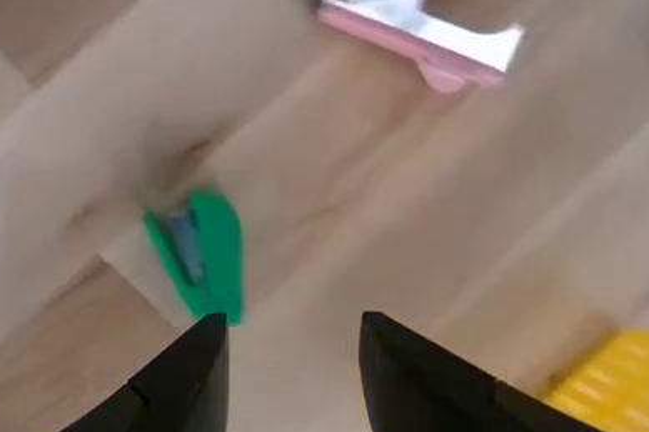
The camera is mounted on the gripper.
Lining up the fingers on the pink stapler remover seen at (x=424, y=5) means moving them 1.5 inches to the right and 2.5 inches up.
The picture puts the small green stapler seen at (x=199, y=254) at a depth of 6.0 inches.
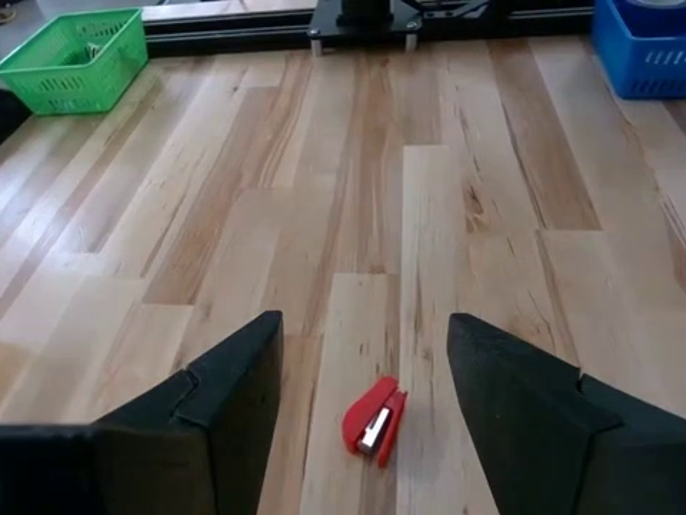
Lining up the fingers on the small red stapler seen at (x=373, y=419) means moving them 0.5 inches to the right and 3.6 inches down.
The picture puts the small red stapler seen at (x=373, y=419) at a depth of 8.8 inches.
